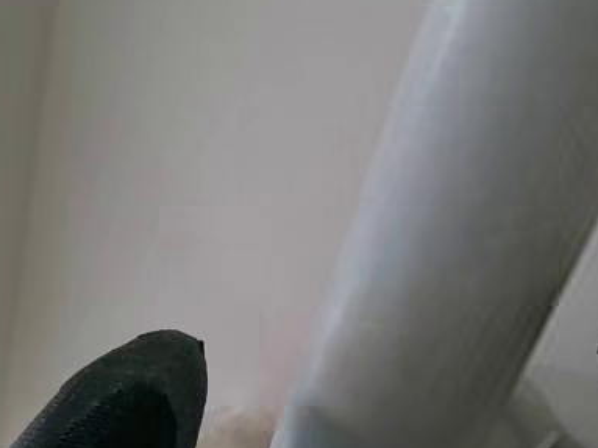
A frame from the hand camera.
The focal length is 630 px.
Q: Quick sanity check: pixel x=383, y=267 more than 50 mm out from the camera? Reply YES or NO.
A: YES
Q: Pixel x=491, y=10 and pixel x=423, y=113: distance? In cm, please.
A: It's about 1.6 cm.
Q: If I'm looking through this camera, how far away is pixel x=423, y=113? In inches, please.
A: About 3.7 in from the camera.
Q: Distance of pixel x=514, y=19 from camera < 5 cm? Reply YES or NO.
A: NO
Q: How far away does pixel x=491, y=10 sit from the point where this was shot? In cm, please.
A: That's 8.7 cm.
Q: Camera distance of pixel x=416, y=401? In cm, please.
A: Estimated at 9.4 cm.
